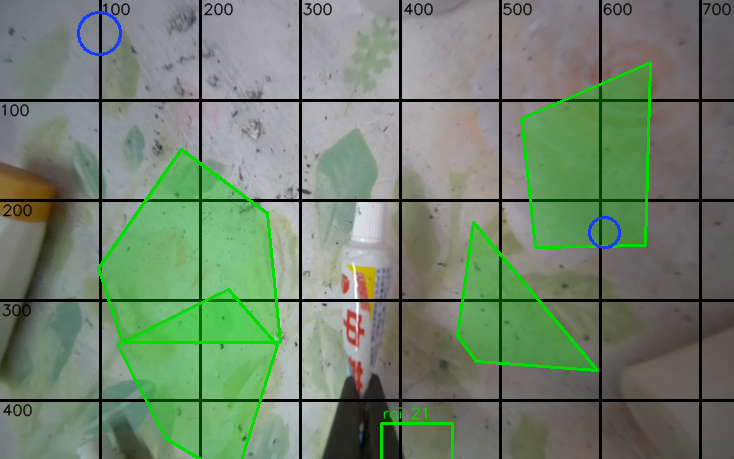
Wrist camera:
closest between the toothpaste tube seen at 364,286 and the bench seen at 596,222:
the toothpaste tube
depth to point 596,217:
10.8 cm
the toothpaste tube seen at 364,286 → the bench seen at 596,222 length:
10.3 cm
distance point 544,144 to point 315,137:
10.2 cm
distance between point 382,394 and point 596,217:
11.0 cm
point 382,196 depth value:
11.9 cm
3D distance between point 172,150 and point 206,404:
12.3 cm
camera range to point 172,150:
13.3 cm
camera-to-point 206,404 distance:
13.1 cm
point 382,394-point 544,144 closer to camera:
point 382,394
